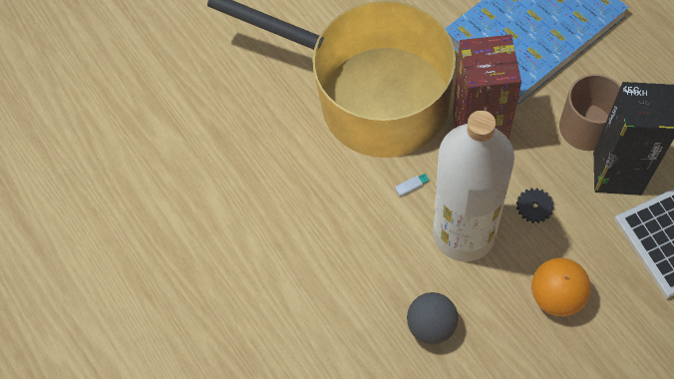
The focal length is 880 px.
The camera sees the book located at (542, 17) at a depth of 4.4 feet.
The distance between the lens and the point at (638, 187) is 4.0 feet.
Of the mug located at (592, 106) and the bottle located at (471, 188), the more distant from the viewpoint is the mug.
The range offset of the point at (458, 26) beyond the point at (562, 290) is 0.8 feet.
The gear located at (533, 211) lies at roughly 4.0 feet from the camera.
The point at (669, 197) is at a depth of 4.0 feet.
